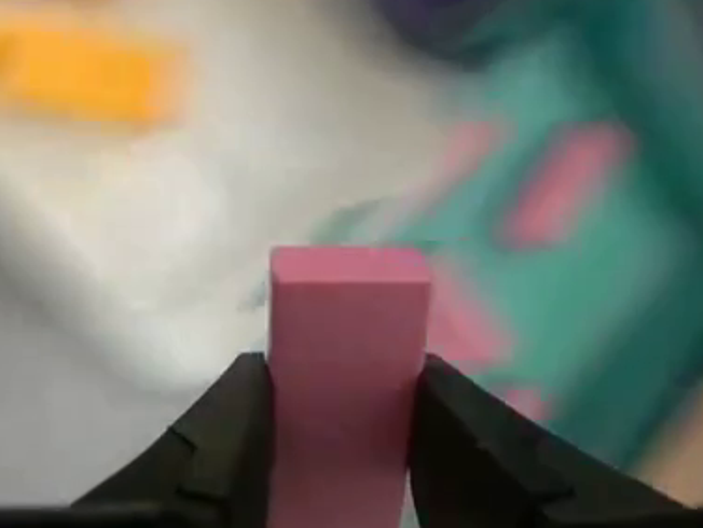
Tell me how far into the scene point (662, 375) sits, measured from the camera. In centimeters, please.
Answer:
Around 38.8 cm.
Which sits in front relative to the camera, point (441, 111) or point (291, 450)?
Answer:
Point (291, 450), I think.
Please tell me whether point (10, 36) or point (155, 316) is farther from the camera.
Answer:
Point (155, 316) is farther.
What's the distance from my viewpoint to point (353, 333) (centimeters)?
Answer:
I'd estimate 9.3 cm.
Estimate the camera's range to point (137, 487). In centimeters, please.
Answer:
It's roughly 5.8 cm from the lens.
